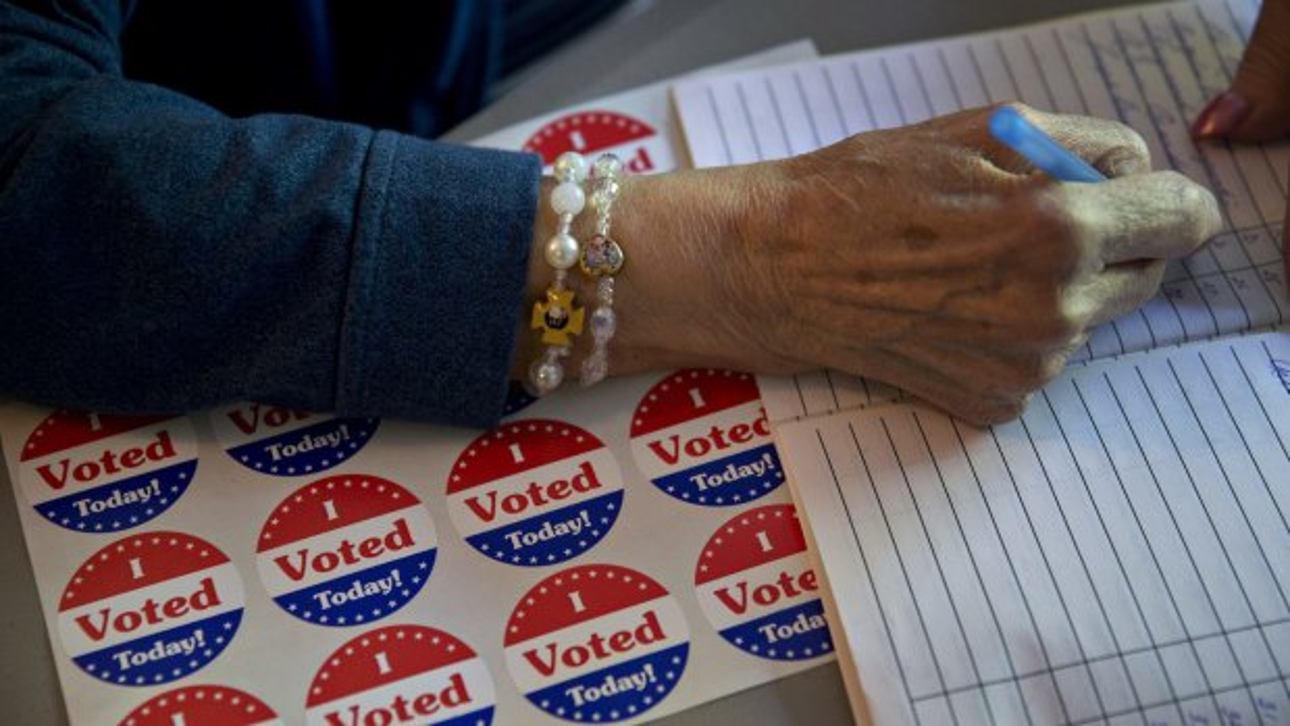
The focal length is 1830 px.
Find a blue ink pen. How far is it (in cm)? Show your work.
Position in the image: (1039, 148)
Edges: (991, 115), (1105, 179)
Apparent size = sqrt((1105 - 991)^2 + (179 - 115)^2) = 131 px
True size: about 4.9 cm
Depth = focal length * true size / apparent size = 1830 * 4.9 / 131 = 68.5 cm
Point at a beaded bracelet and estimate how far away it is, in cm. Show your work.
Position in the image: (558, 294)
Edges: (548, 392), (573, 152)
Apparent size = sqrt((573 - 548)^2 + (392 - 152)^2) = 241 px
True size: about 9.4 cm
Depth = focal length * true size / apparent size = 1830 * 9.4 / 241 = 71.4 cm
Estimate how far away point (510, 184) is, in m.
0.715
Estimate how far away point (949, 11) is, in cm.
85.8
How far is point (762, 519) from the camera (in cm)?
71.1
